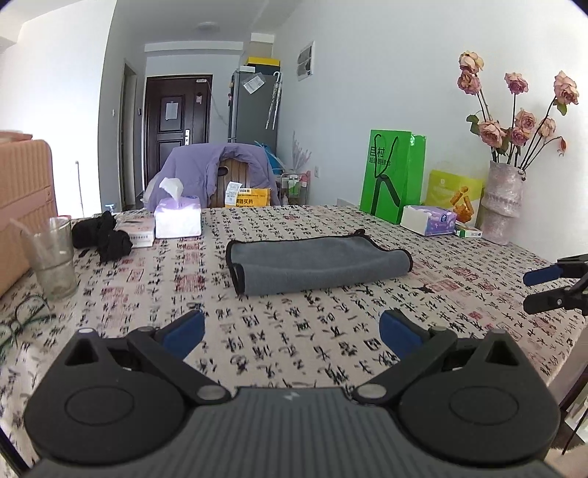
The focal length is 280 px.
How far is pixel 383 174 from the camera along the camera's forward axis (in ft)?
2.506

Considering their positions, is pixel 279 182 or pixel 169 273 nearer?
pixel 169 273

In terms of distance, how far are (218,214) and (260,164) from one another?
1.695 ft

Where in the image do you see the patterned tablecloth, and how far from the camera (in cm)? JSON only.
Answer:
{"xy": [294, 342], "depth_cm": 27.8}

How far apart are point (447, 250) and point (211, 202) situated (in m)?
0.935

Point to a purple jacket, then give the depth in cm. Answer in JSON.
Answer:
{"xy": [213, 173], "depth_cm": 107.7}

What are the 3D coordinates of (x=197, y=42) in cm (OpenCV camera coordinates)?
(-155.1, -329.5, 338.6)

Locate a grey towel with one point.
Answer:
(316, 263)

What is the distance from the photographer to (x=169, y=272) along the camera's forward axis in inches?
15.68

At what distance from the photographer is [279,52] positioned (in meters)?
2.824

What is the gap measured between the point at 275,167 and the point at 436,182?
193.5 centimetres

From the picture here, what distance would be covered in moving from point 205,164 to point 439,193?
916mm

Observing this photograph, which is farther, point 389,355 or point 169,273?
point 169,273

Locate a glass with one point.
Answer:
[53, 252]

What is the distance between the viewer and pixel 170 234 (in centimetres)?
52.5

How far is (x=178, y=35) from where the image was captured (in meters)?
3.016

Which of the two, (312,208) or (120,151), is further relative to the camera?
(120,151)

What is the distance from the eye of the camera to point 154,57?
3427mm

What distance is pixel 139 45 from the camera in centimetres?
283.0

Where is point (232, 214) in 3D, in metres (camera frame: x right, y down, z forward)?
(-0.160, -0.079, 0.717)

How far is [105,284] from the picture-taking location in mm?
341
